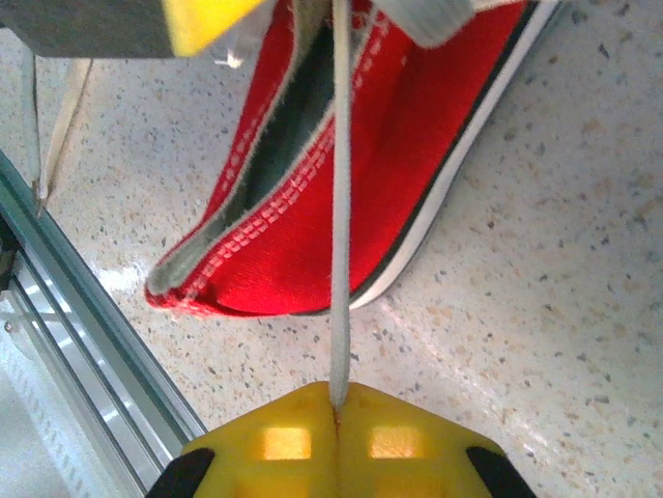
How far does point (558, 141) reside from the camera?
0.380 feet

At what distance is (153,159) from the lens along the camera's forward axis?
0.218 metres

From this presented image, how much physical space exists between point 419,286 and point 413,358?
0.086 ft

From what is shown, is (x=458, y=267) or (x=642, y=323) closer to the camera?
(x=642, y=323)

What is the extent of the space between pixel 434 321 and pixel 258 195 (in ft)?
0.245

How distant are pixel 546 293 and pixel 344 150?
0.079 m

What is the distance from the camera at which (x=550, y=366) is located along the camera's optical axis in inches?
4.81

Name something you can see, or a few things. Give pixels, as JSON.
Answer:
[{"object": "taut white lace", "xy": [339, 208]}]

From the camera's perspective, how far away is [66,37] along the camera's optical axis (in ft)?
0.256

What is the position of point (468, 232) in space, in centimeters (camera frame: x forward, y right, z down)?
(13.2, 4.4, -0.7)

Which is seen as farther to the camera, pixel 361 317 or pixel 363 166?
pixel 361 317

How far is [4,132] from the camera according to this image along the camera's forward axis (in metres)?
0.318

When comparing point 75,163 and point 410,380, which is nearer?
point 410,380

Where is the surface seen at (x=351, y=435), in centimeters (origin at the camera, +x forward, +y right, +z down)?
(6.7, 0.3, 3.0)

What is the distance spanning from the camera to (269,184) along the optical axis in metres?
0.109

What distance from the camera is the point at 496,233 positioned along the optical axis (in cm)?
12.7

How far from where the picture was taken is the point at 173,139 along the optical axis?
0.682ft

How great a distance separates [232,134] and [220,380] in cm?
12.0
